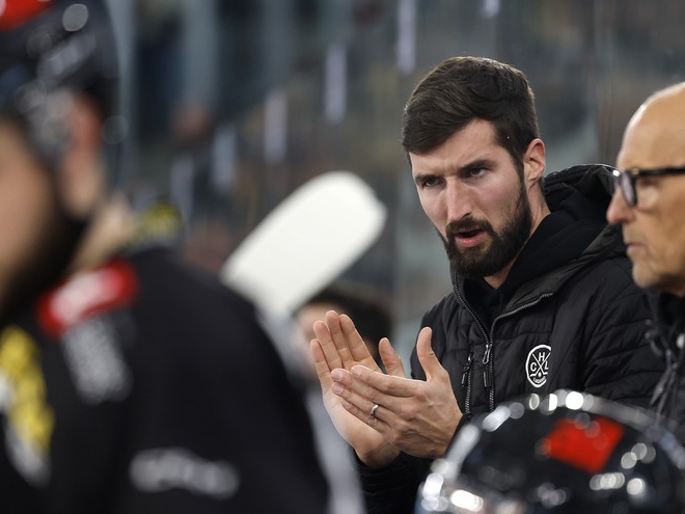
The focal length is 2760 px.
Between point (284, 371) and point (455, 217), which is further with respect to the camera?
point (455, 217)

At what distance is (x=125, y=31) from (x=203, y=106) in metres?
0.62

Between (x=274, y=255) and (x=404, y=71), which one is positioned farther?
(x=404, y=71)

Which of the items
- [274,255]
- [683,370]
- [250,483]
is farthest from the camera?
[274,255]

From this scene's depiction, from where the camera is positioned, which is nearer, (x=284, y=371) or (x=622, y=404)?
(x=284, y=371)

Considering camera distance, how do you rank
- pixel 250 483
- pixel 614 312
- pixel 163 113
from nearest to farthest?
pixel 250 483
pixel 614 312
pixel 163 113

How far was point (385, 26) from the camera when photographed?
13017 millimetres

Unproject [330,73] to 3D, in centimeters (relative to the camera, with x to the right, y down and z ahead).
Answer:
(-6, -94, 1419)

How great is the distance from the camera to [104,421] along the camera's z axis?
246cm

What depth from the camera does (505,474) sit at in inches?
142

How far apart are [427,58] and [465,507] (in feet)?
26.9

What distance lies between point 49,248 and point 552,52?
24.4ft

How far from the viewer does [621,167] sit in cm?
520

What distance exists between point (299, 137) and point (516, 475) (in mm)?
10671

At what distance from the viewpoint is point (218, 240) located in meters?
14.0

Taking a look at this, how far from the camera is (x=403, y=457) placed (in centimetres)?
627

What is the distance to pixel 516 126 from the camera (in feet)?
22.1

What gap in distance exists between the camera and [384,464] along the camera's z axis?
6190mm

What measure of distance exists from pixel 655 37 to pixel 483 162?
8.02 ft

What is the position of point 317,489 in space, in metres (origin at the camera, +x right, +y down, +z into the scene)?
(-0.02, 0.22, 2.57)

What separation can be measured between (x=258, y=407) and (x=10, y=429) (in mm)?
227

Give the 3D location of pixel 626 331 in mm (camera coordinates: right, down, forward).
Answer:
(589, 155, 5725)

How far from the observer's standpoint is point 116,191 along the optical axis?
282 centimetres
